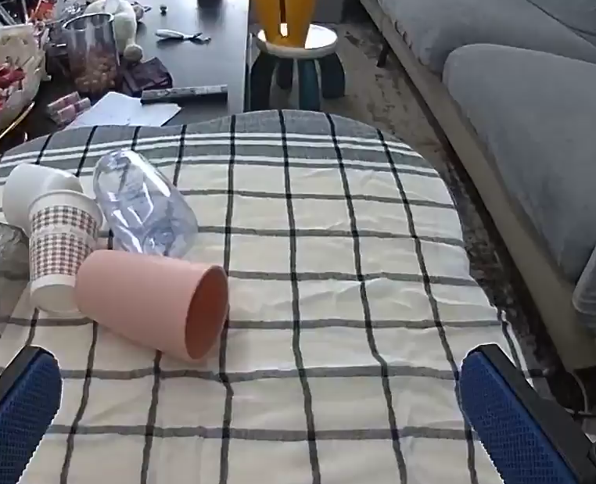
The spot at 215,235 and the spot at 312,209: distance? [centimeters] Just the number.
10.1
Tell me the distance from the viewpoint to the spot at 464,105. [centimeters] Just the number.
102.6
Tell me how far into the scene the spot at 30,483 sits, measured from the camera. [centimeters] Just the number.
27.0
